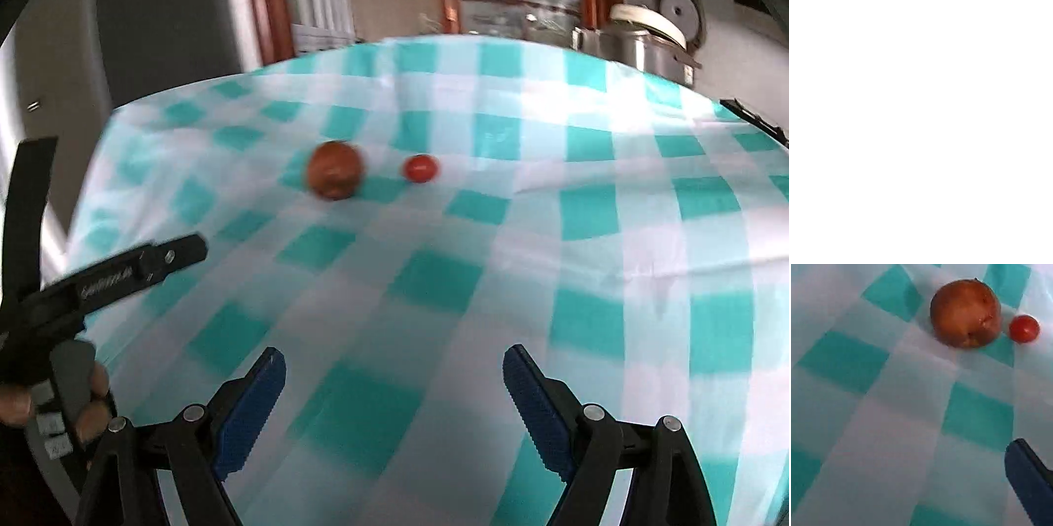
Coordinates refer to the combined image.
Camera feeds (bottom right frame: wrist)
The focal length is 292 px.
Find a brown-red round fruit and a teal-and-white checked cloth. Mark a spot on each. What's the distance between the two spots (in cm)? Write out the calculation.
Brown-red round fruit: at (965, 320), depth ≈ 23.7 cm
Teal-and-white checked cloth: at (841, 411), depth ≈ 18.7 cm
Difference across the image ≈ 11.6 cm
Depth difference = 23.7 − 18.7 = 5.0 cm
Total distance = √(difference across the image² + depth difference²) = √(11.6² + 5.0²) = 12.6 cm
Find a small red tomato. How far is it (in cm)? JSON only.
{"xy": [1023, 328], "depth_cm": 30.0}
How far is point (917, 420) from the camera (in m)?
0.196
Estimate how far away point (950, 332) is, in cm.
24.6
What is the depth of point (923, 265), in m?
0.344
